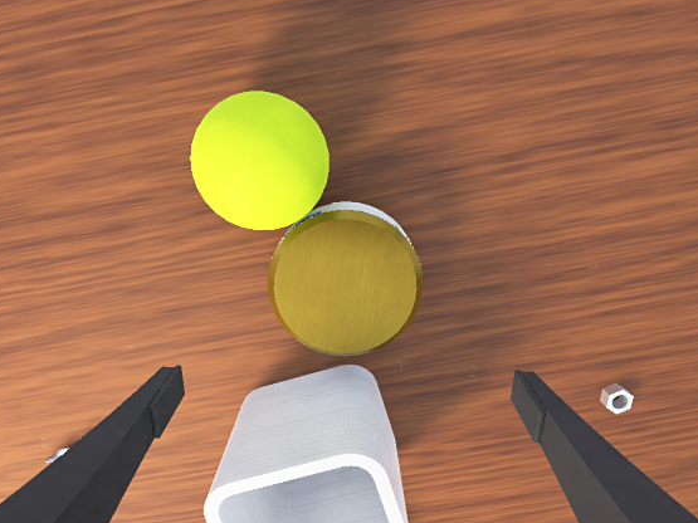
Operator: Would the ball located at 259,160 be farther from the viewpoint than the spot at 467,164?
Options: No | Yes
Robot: No
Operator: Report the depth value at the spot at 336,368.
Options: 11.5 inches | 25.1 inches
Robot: 11.5 inches
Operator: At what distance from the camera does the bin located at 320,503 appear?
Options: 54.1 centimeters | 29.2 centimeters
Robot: 29.2 centimeters
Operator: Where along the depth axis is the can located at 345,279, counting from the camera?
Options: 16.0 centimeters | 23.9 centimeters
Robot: 23.9 centimeters
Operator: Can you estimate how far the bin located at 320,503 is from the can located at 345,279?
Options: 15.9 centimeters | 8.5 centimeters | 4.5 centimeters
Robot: 15.9 centimeters
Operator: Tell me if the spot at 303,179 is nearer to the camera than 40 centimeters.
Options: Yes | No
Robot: Yes
